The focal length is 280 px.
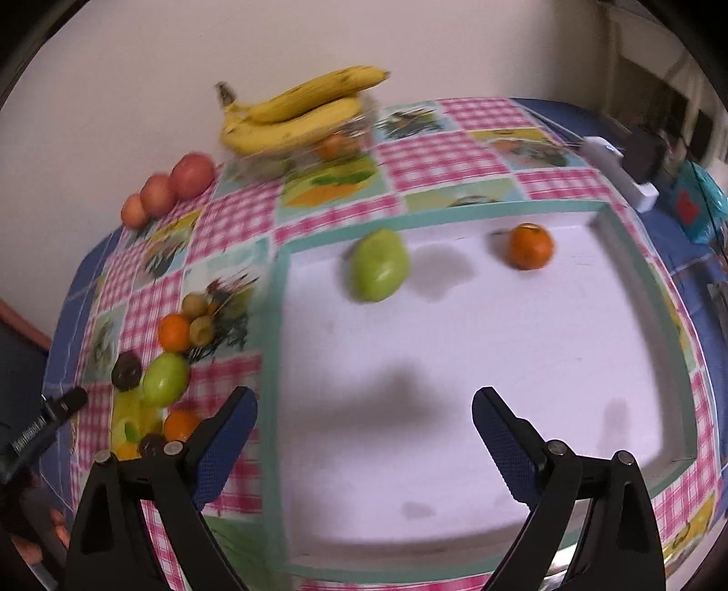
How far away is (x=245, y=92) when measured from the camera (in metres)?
0.31

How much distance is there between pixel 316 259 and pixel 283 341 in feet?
0.23

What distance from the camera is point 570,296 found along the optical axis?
0.541 ft

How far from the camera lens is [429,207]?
0.739 feet

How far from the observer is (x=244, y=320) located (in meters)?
0.22

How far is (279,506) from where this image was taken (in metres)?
0.13

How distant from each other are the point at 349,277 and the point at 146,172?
509 millimetres

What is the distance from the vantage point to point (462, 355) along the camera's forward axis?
0.17 m

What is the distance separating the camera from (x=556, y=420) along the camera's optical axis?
5.23 inches

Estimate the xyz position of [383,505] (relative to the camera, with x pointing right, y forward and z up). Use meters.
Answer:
(0.012, 0.136, -0.114)

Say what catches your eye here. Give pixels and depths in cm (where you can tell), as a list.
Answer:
- orange (530, 247): 16.4 cm
- white power strip (619, 173)
- white tray (455, 364): 16.6 cm
- green fruit (379, 272): 18.1 cm

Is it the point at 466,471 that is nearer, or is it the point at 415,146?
the point at 466,471

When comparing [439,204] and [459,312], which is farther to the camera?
[439,204]

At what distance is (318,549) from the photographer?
12.7 centimetres

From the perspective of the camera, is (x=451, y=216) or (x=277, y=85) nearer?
(x=451, y=216)

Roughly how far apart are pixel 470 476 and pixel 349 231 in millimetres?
186

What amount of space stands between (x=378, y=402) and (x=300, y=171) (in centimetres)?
27.8

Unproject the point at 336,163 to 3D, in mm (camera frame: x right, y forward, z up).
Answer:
(-31, 298, 177)
